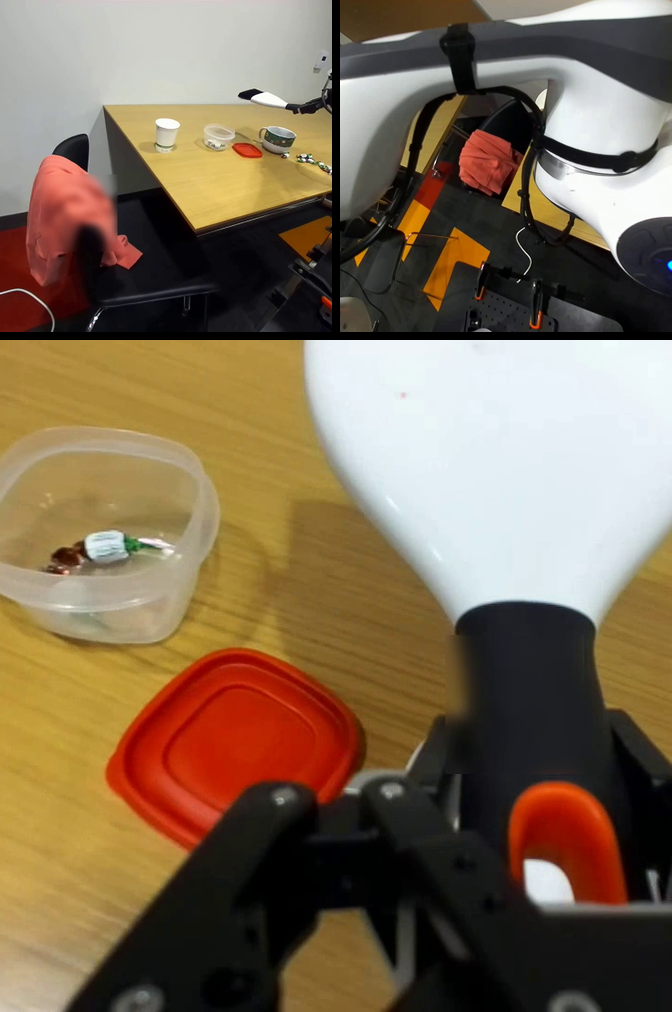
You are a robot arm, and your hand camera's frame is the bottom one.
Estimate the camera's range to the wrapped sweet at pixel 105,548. From where the picture was taken, the wrapped sweet at pixel 105,548 is about 0.416 m away.
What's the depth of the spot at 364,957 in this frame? The range from the camera to the spot at 364,957 is 0.322 m.
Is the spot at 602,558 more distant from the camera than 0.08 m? yes
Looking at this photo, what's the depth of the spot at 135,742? The z-distance from the camera to the spot at 135,742 is 0.369 m.
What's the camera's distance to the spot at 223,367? From the lens, the spot at 223,367 is about 0.554 m away.
